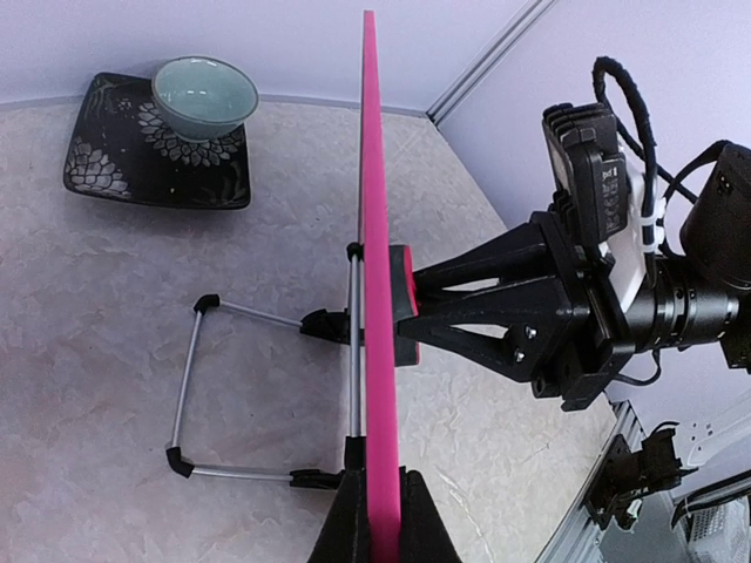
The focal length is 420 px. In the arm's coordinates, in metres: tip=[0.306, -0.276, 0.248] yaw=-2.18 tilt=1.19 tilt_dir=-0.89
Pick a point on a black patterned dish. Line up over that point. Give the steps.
Black patterned dish: at (126, 157)
Spot straight below the gripper: (198, 517)
Error right in the picture ≈ -0.152 m
Error up in the picture ≈ 0.302 m
Picture right, in the arm's axes = (cos(yaw), sin(yaw)) = (cos(-2.18), sin(-2.18)) = (-0.572, -0.820)
Picture up, in the arm's axes = (-sin(yaw), cos(yaw)) = (0.820, -0.572)
Move = error right × picture right + error up × picture up = -0.152 × (-0.572, -0.820) + 0.302 × (0.820, -0.572) = (0.335, -0.048) m
New position = tip + move = (0.306, -0.276) + (0.335, -0.048) = (0.641, -0.324) m
Length of the move = √(0.335² + (-0.048)²) = 0.338 m
Already lined up (within 0.02 m)? 0.338 ≥ 0.02, so no
